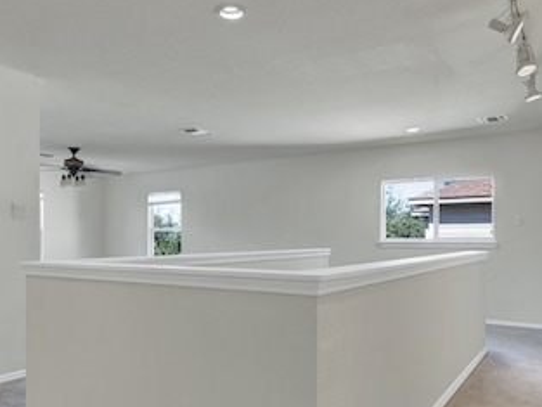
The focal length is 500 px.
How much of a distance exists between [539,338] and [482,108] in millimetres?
2603

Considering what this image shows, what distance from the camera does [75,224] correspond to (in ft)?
33.8

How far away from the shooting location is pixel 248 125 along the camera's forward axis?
19.0 ft

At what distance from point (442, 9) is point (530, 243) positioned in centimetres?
425

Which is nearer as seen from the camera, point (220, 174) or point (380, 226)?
point (380, 226)

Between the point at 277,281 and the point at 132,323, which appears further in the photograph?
the point at 132,323

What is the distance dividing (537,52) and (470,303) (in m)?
2.00

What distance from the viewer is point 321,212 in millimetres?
7720

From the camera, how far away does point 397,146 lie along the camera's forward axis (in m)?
7.06

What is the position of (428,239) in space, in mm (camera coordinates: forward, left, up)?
(6786, -2152, -508)

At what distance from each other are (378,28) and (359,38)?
0.18m

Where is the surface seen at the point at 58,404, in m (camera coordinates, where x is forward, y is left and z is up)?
(2.59, 1.11, -1.05)

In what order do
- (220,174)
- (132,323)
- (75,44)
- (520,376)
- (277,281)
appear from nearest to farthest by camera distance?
(277,281), (132,323), (75,44), (520,376), (220,174)

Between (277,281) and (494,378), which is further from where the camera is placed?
(494,378)

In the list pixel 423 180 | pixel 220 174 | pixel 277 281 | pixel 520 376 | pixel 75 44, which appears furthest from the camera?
pixel 220 174

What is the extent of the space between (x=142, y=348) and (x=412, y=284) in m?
1.45

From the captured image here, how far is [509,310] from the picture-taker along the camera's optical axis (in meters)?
6.19

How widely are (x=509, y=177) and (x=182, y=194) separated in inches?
221

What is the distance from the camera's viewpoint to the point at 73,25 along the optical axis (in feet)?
10.1

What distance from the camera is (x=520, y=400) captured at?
338cm

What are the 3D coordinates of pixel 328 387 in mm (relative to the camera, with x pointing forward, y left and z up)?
(1789, -208, -670)

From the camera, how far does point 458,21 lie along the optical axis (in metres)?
2.99

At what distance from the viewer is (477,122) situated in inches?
221
